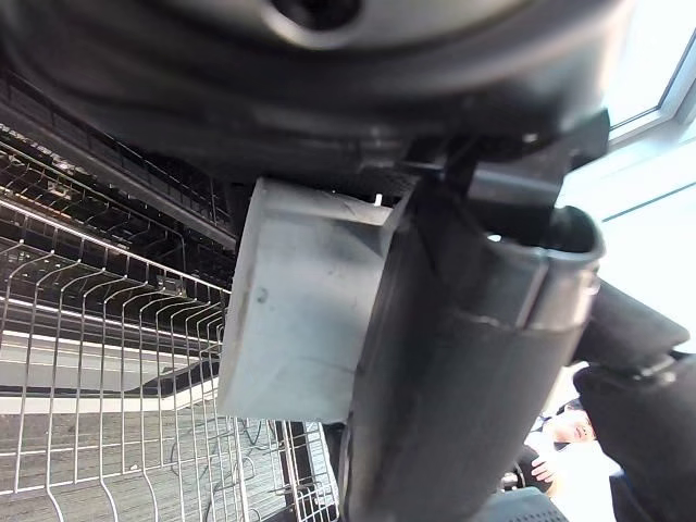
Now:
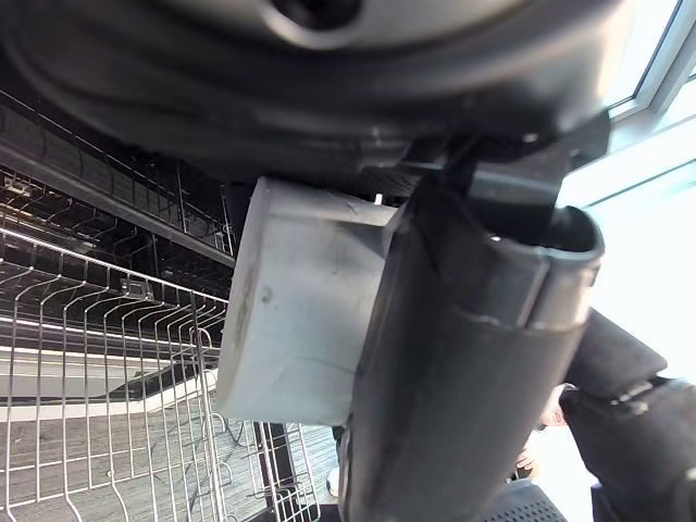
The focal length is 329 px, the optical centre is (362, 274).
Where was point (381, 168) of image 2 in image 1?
on the gripper
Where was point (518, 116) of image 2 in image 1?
on the gripper
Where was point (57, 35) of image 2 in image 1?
on the gripper
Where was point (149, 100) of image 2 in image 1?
on the gripper
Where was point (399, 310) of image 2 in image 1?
on the gripper
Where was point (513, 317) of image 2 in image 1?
on the gripper
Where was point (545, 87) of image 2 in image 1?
on the gripper
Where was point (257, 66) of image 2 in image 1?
on the gripper
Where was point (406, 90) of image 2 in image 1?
on the gripper
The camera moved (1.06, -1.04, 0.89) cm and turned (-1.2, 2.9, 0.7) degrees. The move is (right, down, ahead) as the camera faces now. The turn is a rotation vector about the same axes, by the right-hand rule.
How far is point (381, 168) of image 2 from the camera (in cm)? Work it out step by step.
Match in image 1: it moves with the camera, so can't triangulate
Depth ≈ 6.1 cm
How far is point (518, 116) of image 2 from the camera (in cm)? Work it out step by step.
Match in image 1: it moves with the camera, so can't triangulate
Depth ≈ 5.2 cm
